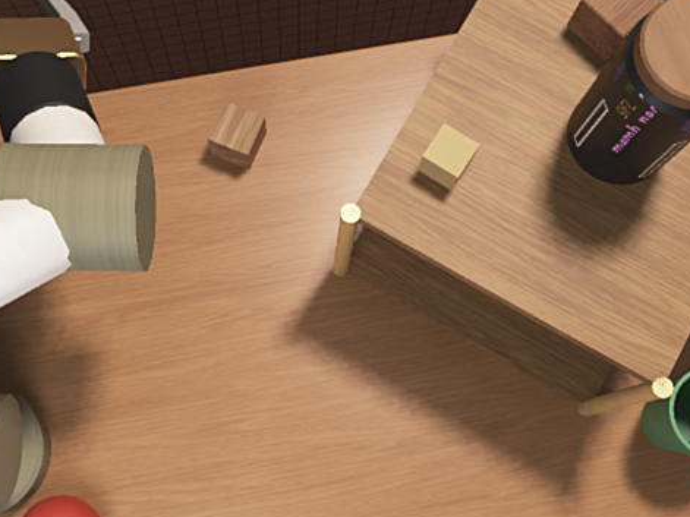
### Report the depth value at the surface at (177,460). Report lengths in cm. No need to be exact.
The camera is 81 cm from the surface at (177,460).

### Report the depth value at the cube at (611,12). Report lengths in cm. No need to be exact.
The camera is 68 cm from the cube at (611,12).

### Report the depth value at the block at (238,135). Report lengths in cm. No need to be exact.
The camera is 84 cm from the block at (238,135).

